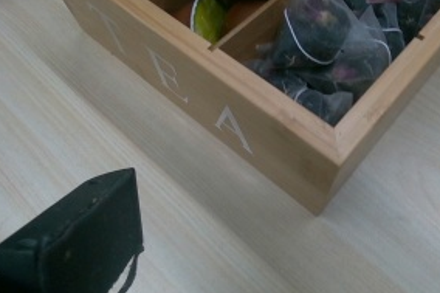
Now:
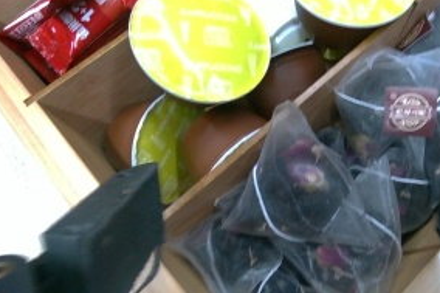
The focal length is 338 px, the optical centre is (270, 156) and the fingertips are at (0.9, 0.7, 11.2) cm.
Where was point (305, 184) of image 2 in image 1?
[322, 19]
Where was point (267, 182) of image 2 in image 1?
[294, 20]
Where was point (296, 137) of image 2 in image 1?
out of view
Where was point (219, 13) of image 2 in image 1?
out of view
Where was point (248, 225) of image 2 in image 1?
[281, 63]
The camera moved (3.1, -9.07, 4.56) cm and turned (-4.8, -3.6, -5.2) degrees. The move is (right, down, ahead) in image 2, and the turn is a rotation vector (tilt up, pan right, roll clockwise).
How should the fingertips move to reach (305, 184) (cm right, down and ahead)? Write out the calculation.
Same point in image 1: (322, 19)
Lens distortion: small
Without the rotation = (322, 19) rotated by (4.8, 3.6, 5.2) degrees = (361, -11)
Disparity in y = -11 − 184 = -195 px
Pixels from centre = -11 − 156 = -167 px
Depth = (focal length × move down − pixels from centre × move ahead) ÷ disparity = (338 × (-9.07) − (-167) × 4.56) ÷ (-195) = (-3065.66 − (-761.52)) ÷ (-195) = -2304.14 ÷ (-195) = 11.8 cm
Right of the camera = (x − centre x) × depth ÷ focal length = (305 − 270) × 11.8 ÷ 338 = 1.2 cm
Down from the camera = (y − centre y) × depth ÷ focal length = (184 − 156) × 11.8 ÷ 338 = 1.0 cm
From the fingertips = (right, down, depth) − fingertips = (1.2, 1.0, 11.8) − (0.9, 0.7, 11.2) = (0.3, 0.3, 0.6) cm
Is that point where the fingertips would close? yes
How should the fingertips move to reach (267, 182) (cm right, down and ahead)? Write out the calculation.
Same point in image 1: (294, 20)
Lens distortion: small
Without the rotation = (294, 20) rotated by (4.8, 3.6, 5.2) degrees = (331, -11)
Disparity in y = -11 − 182 = -193 px
Pixels from centre = -11 − 156 = -167 px
Depth = (focal length × move down − pixels from centre × move ahead) ÷ disparity = (338 × (-9.07) − (-167) × 4.56) ÷ (-193) = (-3065.66 − (-761.52)) ÷ (-193) = -2304.14 ÷ (-193) = 11.9 cm
Right of the camera = (x − centre x) × depth ÷ focal length = (267 − 270) × 11.9 ÷ 338 = -0.1 cm
Down from the camera = (y − centre y) × depth ÷ focal length = (182 − 156) × 11.9 ÷ 338 = 0.9 cm
From the fingertips = (right, down, depth) − fingertips = (-0.1, 0.9, 11.9) − (0.9, 0.7, 11.2) = (-1.0, 0.2, 0.7) cm
Is that point where the fingertips would close? maybe
